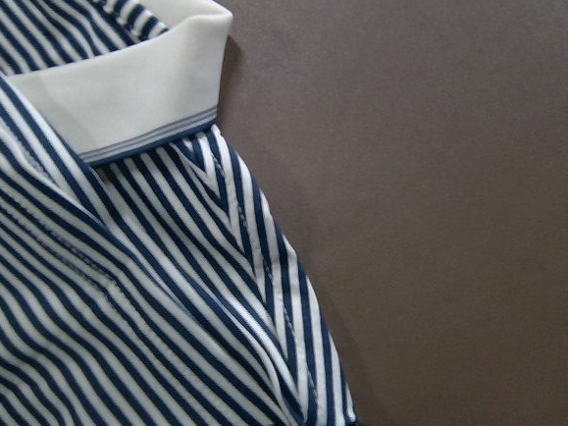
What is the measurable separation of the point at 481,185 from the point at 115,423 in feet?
0.509

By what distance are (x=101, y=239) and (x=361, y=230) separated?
0.093 m

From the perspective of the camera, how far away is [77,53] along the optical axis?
0.582 ft

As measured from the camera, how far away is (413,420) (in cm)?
15.6

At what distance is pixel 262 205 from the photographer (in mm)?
163

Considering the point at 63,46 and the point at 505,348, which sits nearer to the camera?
the point at 505,348

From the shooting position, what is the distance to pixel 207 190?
16.5 centimetres

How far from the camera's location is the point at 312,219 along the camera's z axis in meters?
0.168

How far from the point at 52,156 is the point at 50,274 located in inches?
1.67

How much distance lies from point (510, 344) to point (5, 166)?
186 millimetres

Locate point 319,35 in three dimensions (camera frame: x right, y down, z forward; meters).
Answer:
(0.014, -0.070, 0.178)

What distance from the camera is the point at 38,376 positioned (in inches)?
6.43

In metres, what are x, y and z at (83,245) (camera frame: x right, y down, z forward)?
(-0.071, 0.012, 0.161)

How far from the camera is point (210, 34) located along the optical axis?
171 millimetres

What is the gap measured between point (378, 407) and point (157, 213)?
0.341ft

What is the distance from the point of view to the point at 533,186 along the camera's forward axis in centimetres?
16.5

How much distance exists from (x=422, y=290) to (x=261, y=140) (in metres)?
0.080

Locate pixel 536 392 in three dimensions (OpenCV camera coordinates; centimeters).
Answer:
(8.6, 6.1, 15.5)

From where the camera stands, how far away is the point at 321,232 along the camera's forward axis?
0.548 ft
